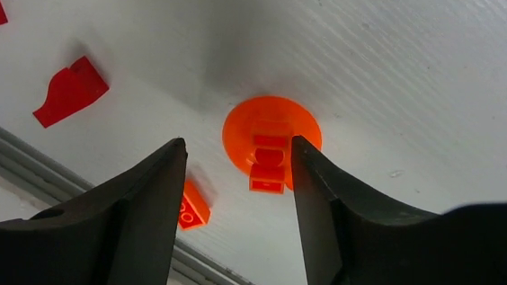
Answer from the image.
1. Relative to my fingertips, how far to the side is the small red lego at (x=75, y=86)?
Approximately 7.1 centimeters to the left.
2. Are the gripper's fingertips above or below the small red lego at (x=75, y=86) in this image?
In the image, the gripper's fingertips are below the small red lego at (x=75, y=86).
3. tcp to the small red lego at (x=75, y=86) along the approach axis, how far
Approx. 2.2 centimeters.
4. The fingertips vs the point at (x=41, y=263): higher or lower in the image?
In the image, the fingertips appear higher than the point at (x=41, y=263).
